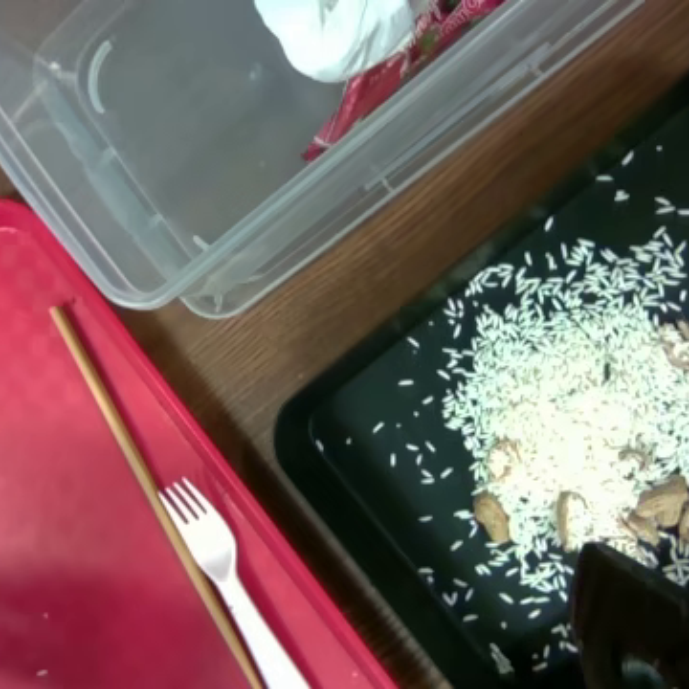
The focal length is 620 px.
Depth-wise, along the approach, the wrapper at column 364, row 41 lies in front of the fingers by 23.1 centimetres.
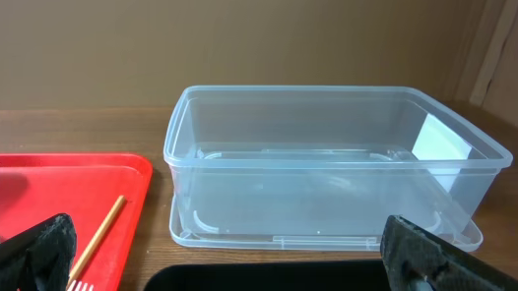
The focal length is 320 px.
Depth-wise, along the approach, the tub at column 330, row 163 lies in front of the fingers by 15.8 centimetres.
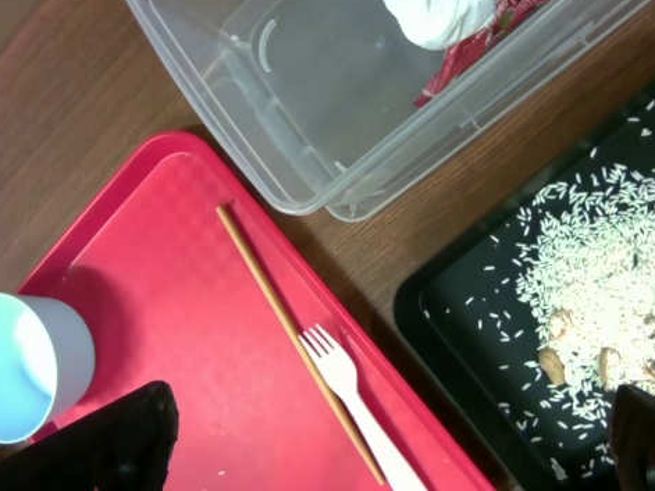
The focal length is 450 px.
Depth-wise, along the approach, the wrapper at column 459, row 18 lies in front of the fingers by 24.0 centimetres.
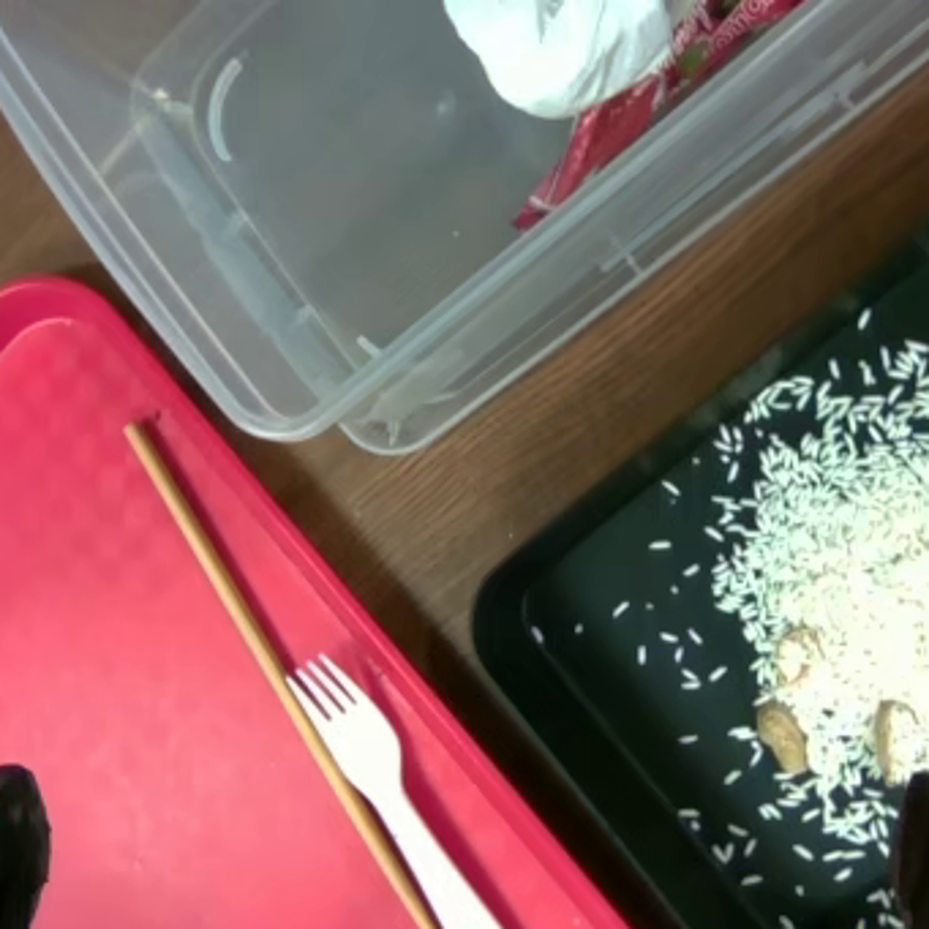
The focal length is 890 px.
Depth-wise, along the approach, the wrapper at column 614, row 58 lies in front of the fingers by 24.0 centimetres.
